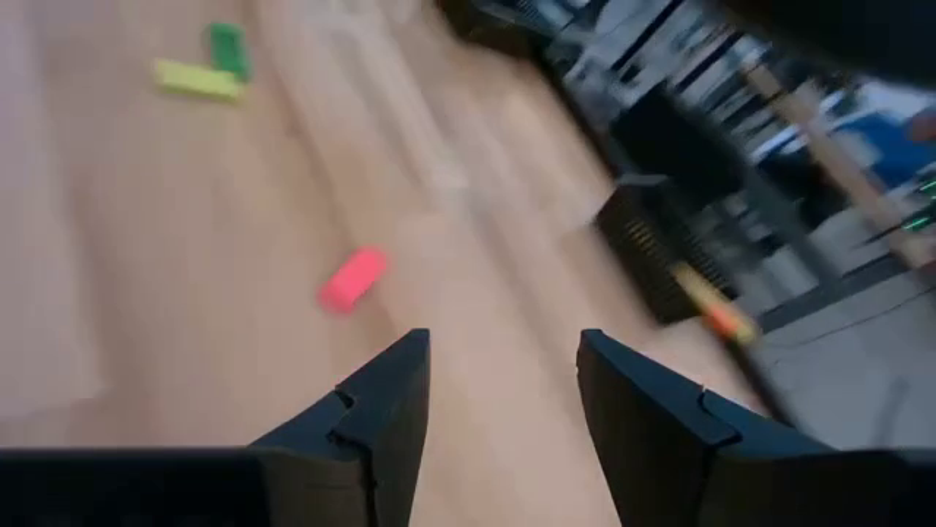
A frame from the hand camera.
Q: Which is closest to the pincers, the yellow eraser near <180, 78> or the small pink eraser near <359, 273>?
A) the small pink eraser
B) the yellow eraser
A: A
Q: What is the vertical displacement of the green eraser near <225, 34> from the gripper axis in the tool frame?
A) 9 centimetres up
B) 9 centimetres down
A: A
Q: How far does the hand have to reach forward to get level with the green eraser near <225, 34>?
A) 42 centimetres
B) 67 centimetres
C) 27 centimetres
A: C
